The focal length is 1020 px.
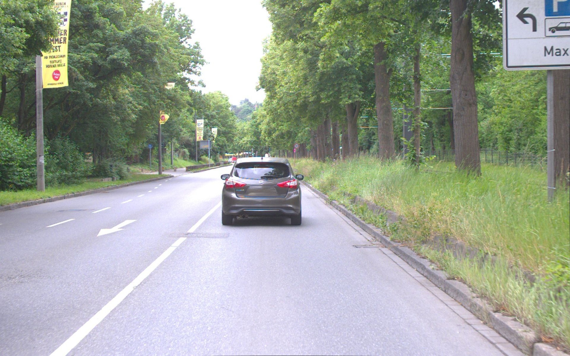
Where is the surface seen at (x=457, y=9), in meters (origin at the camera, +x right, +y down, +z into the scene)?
(4.13, -3.88, 24.06)

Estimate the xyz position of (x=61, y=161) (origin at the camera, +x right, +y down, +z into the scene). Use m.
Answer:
(-9.82, -0.56, 44.99)

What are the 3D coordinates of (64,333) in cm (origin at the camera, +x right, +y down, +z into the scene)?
(-188, 136, 875)

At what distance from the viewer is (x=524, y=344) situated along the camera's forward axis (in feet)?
26.5

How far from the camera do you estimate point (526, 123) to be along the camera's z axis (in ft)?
253

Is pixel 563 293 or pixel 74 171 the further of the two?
pixel 74 171

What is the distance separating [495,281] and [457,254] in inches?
104

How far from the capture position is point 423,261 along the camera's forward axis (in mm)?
13853

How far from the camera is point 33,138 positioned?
45.9 meters

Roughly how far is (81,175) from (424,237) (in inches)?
1511

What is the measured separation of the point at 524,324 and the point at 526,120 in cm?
7125

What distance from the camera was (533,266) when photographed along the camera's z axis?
975cm

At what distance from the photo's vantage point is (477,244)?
12.2m

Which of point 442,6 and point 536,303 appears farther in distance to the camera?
point 442,6

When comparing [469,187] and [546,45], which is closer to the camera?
[546,45]

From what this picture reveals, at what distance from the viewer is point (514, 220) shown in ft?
39.4

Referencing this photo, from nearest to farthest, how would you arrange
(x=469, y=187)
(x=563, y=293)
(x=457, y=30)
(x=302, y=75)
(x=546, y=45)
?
(x=563, y=293) < (x=546, y=45) < (x=469, y=187) < (x=457, y=30) < (x=302, y=75)

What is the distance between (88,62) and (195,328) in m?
37.5

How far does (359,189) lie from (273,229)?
10442 mm

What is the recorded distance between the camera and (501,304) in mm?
9148

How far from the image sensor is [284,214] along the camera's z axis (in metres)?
21.4

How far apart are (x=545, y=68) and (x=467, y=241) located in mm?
2517

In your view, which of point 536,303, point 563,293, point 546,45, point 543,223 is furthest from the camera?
point 546,45
